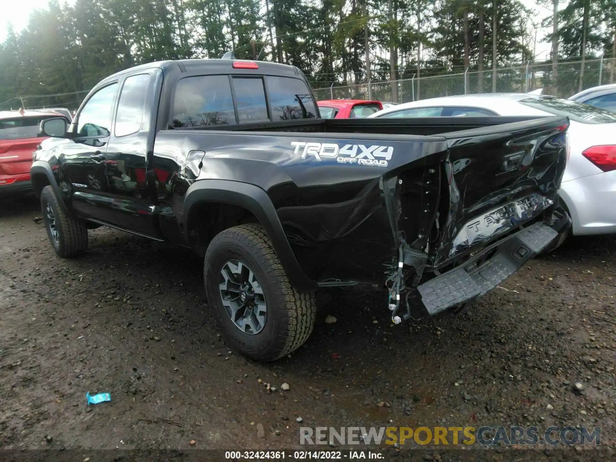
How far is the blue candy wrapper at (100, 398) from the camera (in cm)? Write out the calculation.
Endpoints: (86, 398), (111, 398)
Actual span ≈ 14.8 cm
Span in pixels = 111 − 86 = 25 px
Focal length ≈ 440 px
Depth = focal length × actual span ÷ span in pixels = 440 × 14.8 ÷ 25 = 260.5 cm
